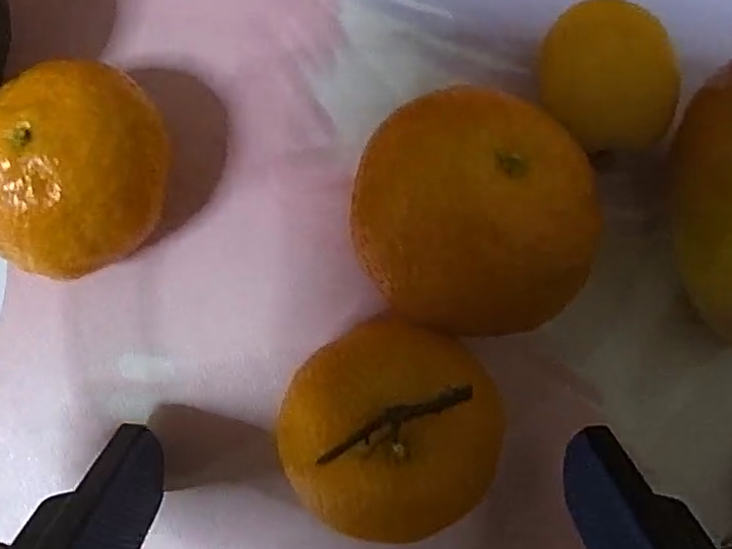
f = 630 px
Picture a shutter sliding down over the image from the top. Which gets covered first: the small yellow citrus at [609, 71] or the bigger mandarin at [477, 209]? The small yellow citrus
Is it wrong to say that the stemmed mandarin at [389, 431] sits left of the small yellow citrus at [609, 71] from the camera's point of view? No
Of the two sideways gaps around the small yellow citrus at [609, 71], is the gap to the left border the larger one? Yes
